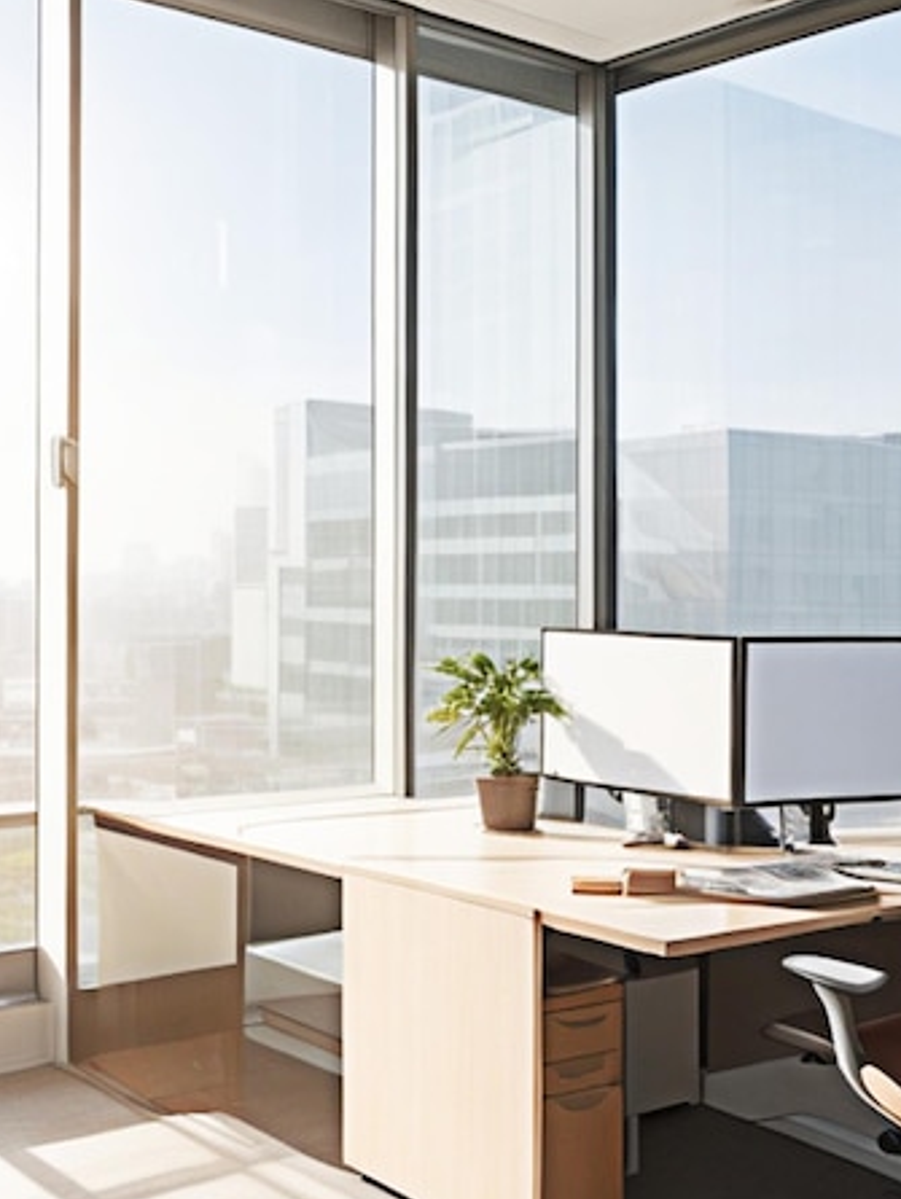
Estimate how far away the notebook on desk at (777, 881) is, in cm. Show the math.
Edges: (676, 884), (874, 884)
True span: about 36.2 cm
Span in pixels = 874 - 676 = 198 px
Focal length: about 1560 px
Depth = focal length * true span / span in pixels = 1560 * 36.2 / 198 = 285.2 cm
